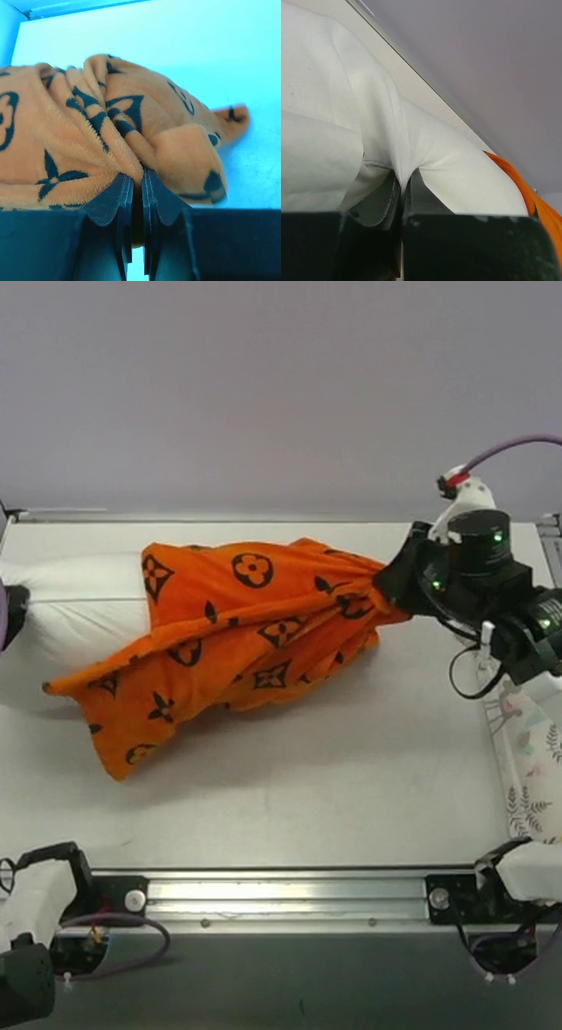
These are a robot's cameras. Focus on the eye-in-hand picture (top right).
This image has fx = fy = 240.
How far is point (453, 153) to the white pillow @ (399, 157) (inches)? It comes to 1.7 in.
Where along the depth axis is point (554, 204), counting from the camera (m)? Roughly 1.006 m.
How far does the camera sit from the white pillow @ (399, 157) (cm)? Its depth is about 13.6 cm.
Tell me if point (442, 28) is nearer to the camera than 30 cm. No.
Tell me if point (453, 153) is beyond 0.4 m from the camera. No.
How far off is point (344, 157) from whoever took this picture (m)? The camera is 0.156 m from point (344, 157).
